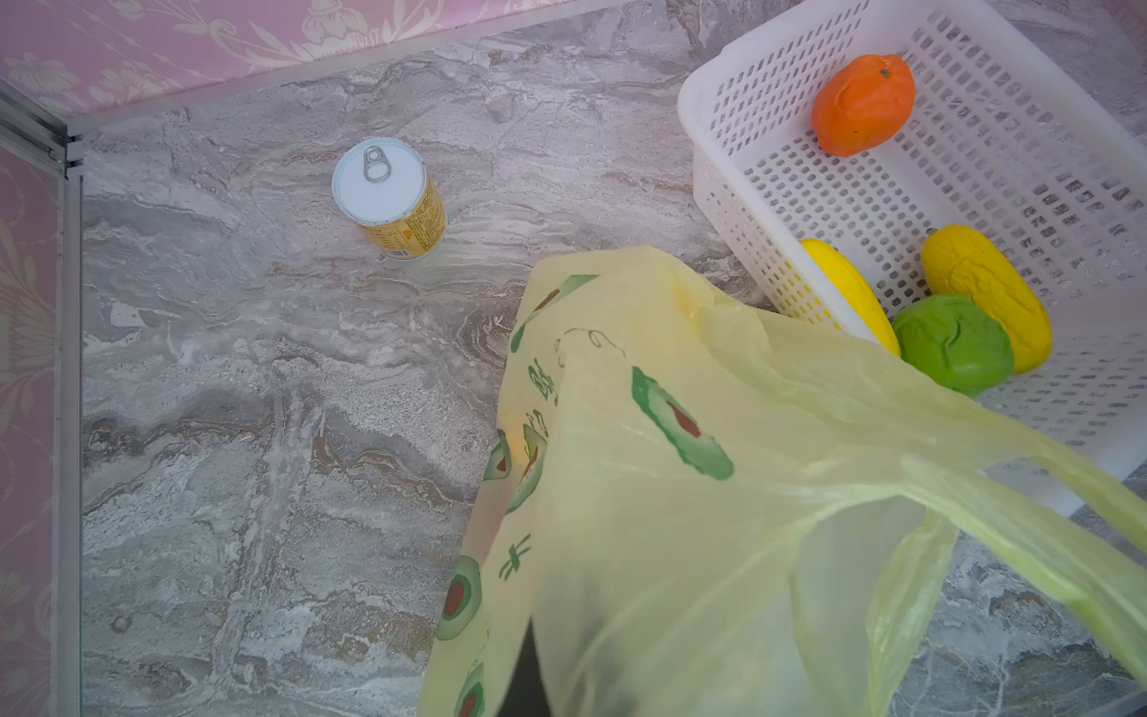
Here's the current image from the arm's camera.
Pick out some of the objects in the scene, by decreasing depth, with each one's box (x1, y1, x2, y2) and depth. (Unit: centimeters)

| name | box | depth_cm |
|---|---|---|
| yellow toy mango | [922, 225, 1053, 373] | 33.1 |
| yellow tin can | [332, 138, 447, 260] | 32.4 |
| yellow toy mango | [802, 240, 901, 357] | 31.0 |

